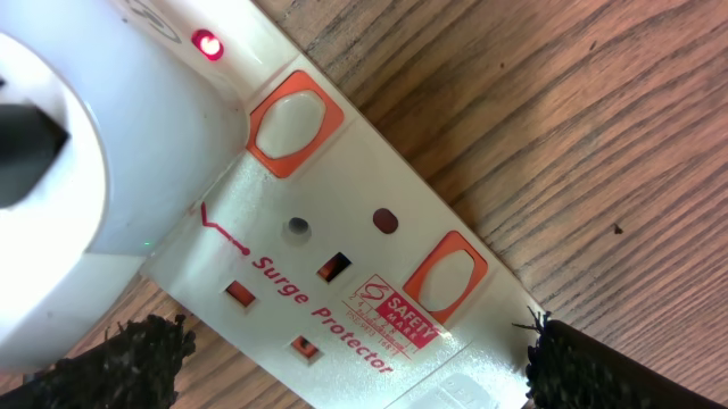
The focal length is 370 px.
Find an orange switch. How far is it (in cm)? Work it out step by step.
Pixel: (446, 277)
Opposite edges: (422, 305), (473, 246)
Apparent size = sqrt((473 - 422)^2 + (305 - 246)^2) = 78 px
True size ≈ 2.0 cm
Depth = focal length * true size / apparent size = 370 * 2.0 / 78 = 9.5 cm
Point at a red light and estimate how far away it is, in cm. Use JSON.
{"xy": [206, 41], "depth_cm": 7.5}
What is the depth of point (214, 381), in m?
0.13
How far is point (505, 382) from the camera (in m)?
0.10
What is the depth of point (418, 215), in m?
0.09
